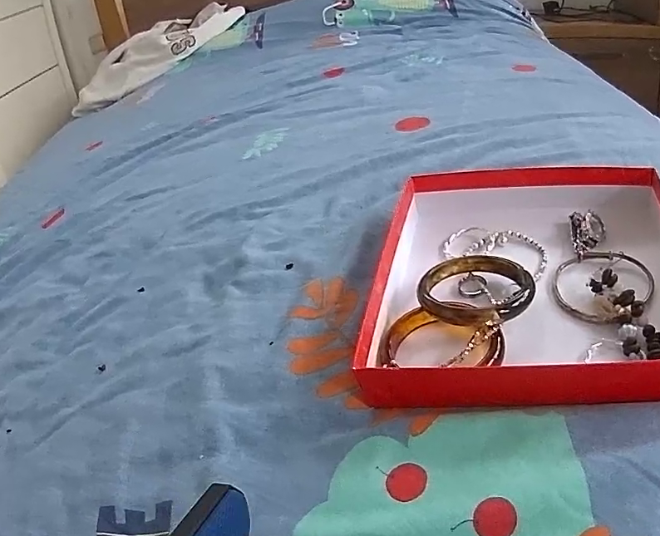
**Question:** Depth estimate for the point at x=599, y=297, please.
A: 59.3 centimeters
B: 30.1 centimeters
C: 228.9 centimeters
D: 116.5 centimeters
**Answer:** B

**Question:** Range to the point at x=477, y=12?
A: 127.1 centimeters
B: 69.3 centimeters
C: 233.1 centimeters
D: 427.4 centimeters
**Answer:** A

**Question:** Looking at this photo, what's the depth of the point at x=450, y=506?
A: 38.0 centimeters
B: 116.1 centimeters
C: 21.7 centimeters
D: 66.4 centimeters
**Answer:** C

**Question:** How far away does the point at x=323, y=235 sit from the point where this was shot?
A: 44.5 centimeters
B: 302.3 centimeters
C: 84.3 centimeters
D: 159.6 centimeters
**Answer:** A

**Question:** Compute the depth of the point at x=602, y=217 in camera coordinates.
A: 65.0 centimeters
B: 20.4 centimeters
C: 36.4 centimeters
**Answer:** C

